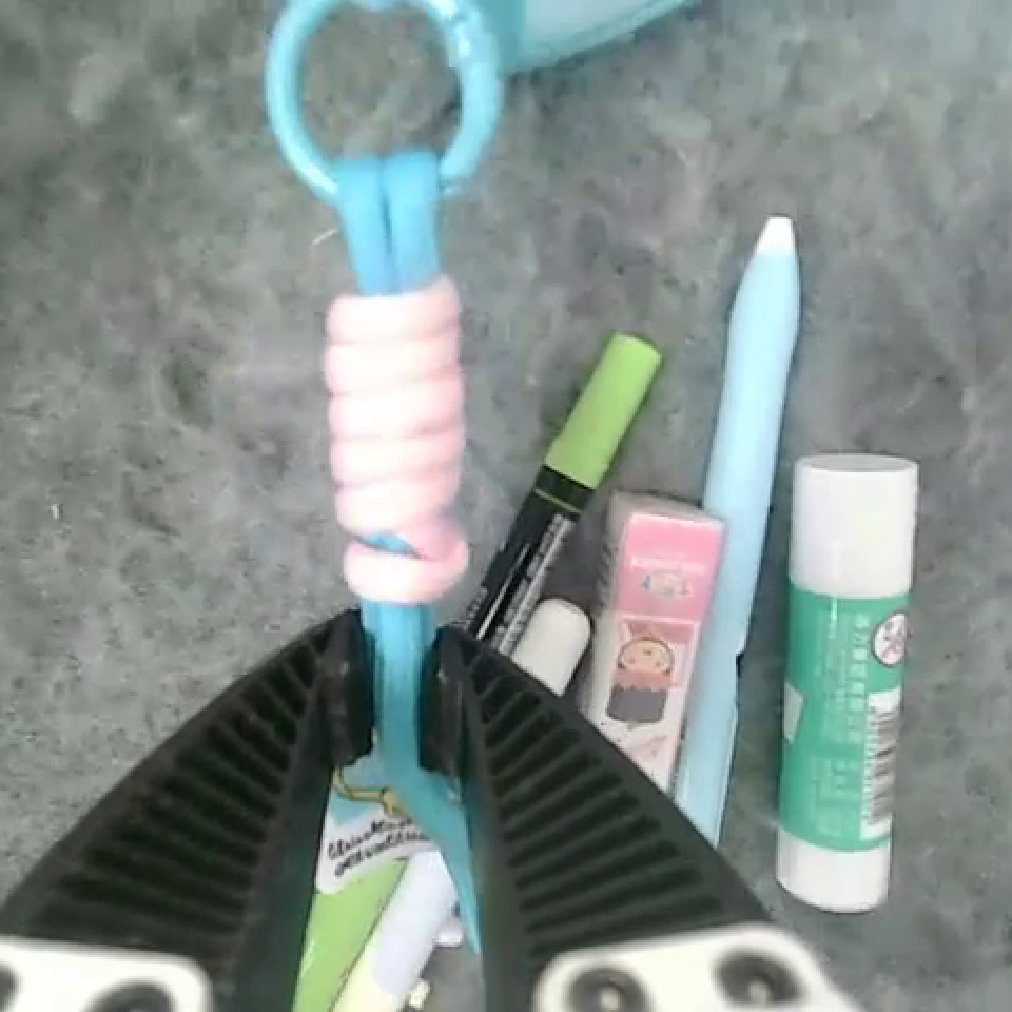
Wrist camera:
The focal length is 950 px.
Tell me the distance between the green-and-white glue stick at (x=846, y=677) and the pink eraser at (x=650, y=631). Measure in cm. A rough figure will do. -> 4
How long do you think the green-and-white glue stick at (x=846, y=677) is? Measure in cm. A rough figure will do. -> 8
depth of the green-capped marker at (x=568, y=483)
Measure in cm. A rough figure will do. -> 16
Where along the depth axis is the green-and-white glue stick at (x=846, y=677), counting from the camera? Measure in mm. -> 165
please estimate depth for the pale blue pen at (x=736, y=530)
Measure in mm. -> 164
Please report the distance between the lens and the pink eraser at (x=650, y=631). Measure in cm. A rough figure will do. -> 16
